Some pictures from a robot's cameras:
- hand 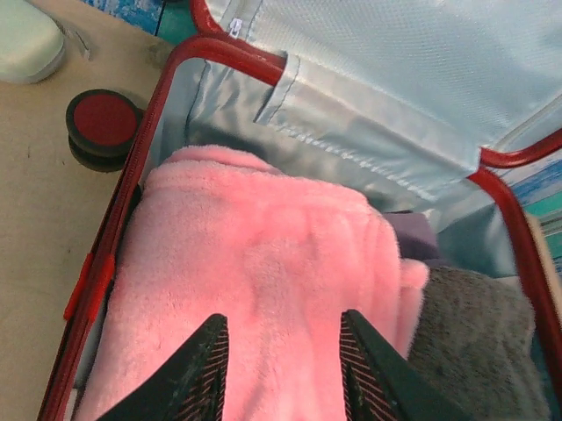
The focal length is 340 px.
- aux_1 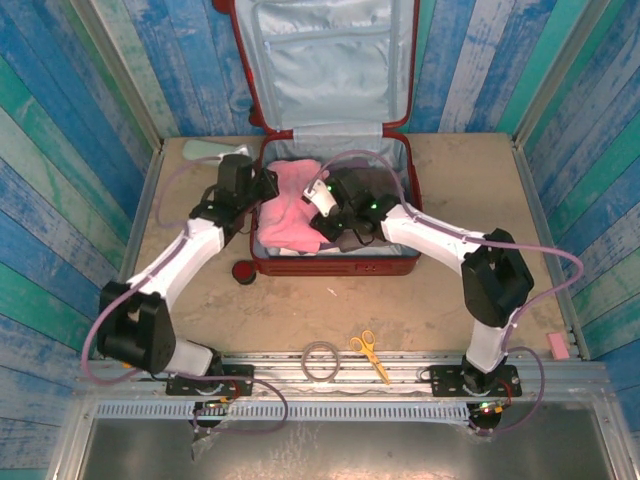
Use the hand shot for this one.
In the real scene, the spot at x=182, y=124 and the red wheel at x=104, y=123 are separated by 7 centimetres, point to point.
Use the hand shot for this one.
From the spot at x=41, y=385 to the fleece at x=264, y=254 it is 18 centimetres.
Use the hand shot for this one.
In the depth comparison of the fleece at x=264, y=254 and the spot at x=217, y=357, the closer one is the spot at x=217, y=357.
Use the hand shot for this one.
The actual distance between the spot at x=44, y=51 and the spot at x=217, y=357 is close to 32 centimetres.
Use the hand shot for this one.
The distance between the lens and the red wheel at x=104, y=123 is 27 centimetres.
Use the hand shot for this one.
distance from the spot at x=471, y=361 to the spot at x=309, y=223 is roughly 16 centimetres
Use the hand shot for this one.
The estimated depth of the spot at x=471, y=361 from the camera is 25 centimetres.
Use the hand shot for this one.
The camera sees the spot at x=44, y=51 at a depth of 28 centimetres.
